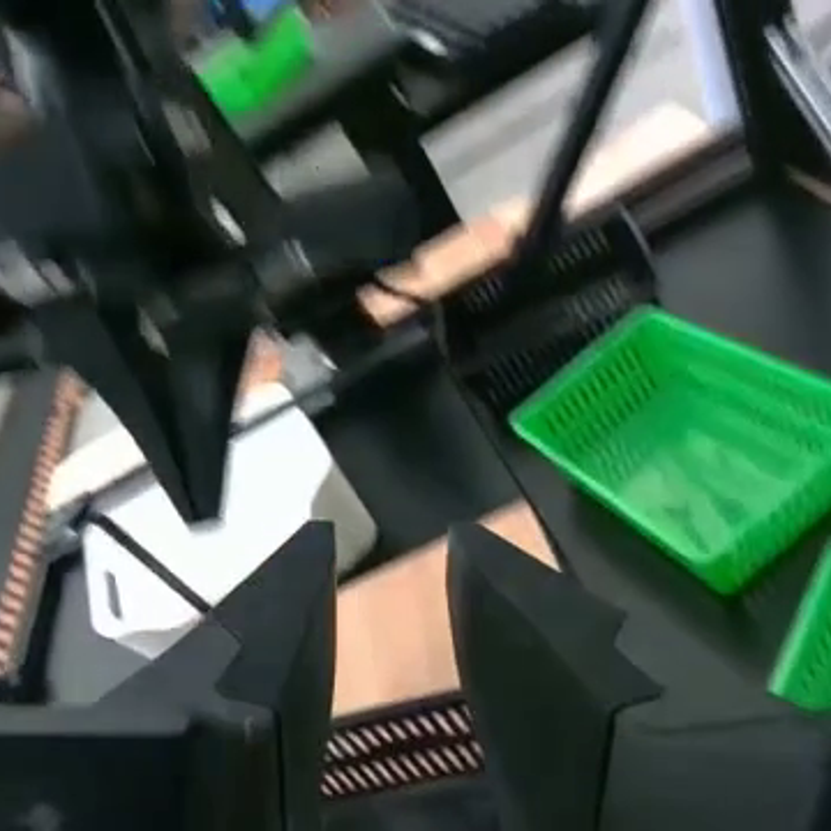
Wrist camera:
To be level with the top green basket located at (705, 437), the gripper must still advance 30.6 cm.
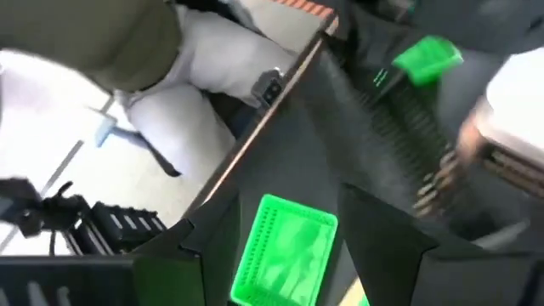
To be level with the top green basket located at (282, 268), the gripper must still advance 24.3 cm.
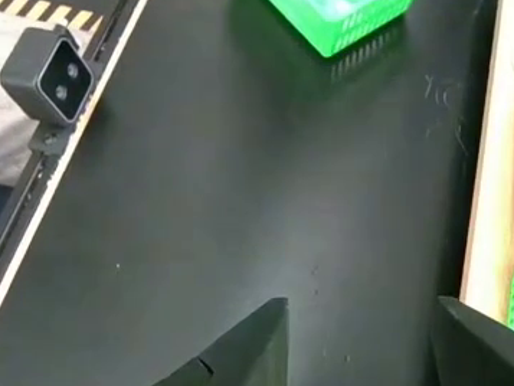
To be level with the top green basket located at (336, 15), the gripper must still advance 27.0 cm.
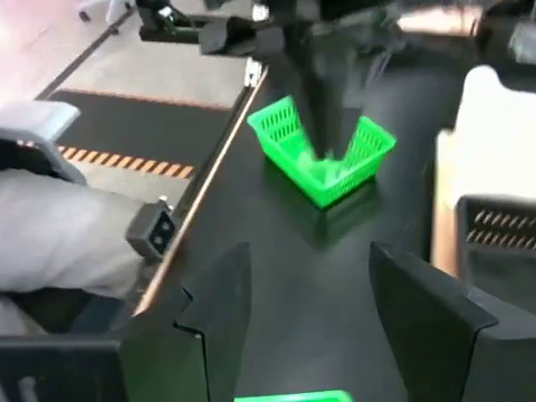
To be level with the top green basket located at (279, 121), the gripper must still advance 41.7 cm.
